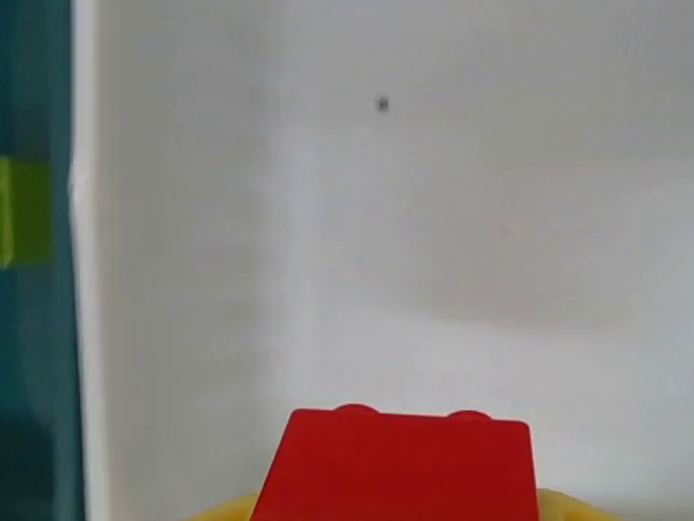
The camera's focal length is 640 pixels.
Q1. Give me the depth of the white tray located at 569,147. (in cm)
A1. roughly 16.2 cm

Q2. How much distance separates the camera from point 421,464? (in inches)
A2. roughly 2.9 in

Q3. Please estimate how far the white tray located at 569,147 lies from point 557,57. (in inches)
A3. roughly 0.9 in

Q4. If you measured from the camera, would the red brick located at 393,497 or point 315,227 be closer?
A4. the red brick located at 393,497

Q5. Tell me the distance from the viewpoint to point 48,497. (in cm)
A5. roughly 23.8 cm

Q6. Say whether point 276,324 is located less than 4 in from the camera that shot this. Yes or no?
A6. no

